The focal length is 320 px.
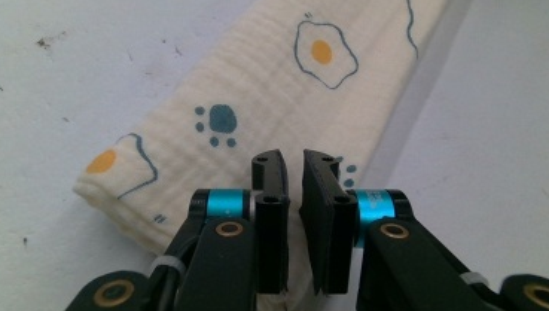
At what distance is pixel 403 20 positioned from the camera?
0.571ft

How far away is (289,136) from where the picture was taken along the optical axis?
0.118 metres

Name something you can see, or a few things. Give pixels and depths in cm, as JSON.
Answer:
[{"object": "cloth", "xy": [265, 97], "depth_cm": 12.7}]

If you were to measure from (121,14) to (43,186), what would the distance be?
9.1cm

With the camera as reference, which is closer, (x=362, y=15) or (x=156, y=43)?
(x=156, y=43)

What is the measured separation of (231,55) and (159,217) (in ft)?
0.256

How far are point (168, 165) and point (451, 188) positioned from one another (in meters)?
0.109

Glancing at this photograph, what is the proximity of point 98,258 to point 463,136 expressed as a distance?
0.152 m

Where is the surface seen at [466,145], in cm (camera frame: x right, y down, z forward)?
(8.2, -0.4, 14.2)

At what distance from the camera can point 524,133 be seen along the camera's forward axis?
0.149m

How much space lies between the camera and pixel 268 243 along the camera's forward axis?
77 mm

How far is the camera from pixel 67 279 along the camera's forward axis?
0.325 feet

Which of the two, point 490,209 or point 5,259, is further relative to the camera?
point 490,209

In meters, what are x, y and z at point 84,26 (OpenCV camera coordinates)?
(-0.089, -0.061, 0.148)

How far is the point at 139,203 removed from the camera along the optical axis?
8.7cm

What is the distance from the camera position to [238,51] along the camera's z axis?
13.8 cm

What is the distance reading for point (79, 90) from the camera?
132mm
